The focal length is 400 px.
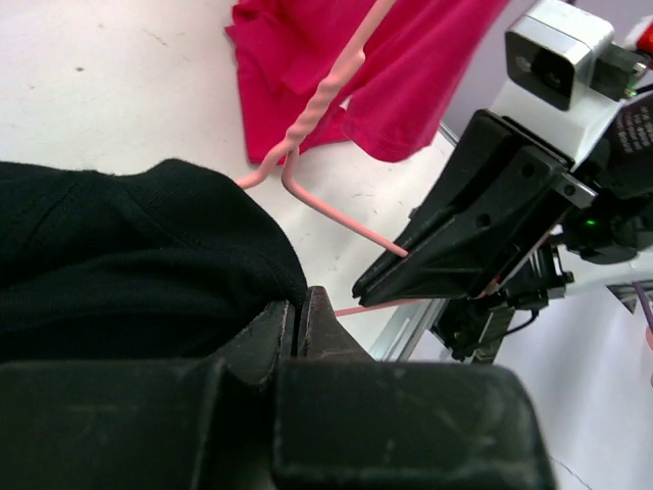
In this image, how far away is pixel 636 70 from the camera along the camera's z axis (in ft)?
0.577

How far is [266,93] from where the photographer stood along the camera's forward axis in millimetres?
539

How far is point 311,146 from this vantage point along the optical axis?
56.0cm

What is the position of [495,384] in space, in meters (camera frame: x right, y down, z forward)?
(0.015, 0.011, 0.033)

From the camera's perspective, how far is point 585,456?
59.3 centimetres

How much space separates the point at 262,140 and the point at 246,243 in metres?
0.396

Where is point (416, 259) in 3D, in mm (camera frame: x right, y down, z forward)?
(55, 6, 224)

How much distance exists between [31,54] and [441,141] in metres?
0.590

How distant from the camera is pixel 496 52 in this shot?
631 millimetres

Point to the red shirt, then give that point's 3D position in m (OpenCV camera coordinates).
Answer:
(408,72), at (0.073, -0.142, 0.323)

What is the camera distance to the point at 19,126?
41.5 cm

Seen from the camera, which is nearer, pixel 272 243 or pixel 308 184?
pixel 272 243

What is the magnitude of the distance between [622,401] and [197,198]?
2.667ft

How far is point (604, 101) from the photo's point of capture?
0.644 ft

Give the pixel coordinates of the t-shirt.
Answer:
[121, 254]

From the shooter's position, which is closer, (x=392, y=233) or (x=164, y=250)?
(x=164, y=250)

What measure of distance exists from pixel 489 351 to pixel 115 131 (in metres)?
0.577

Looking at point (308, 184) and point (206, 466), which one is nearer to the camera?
point (206, 466)

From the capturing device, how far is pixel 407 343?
52.6 cm
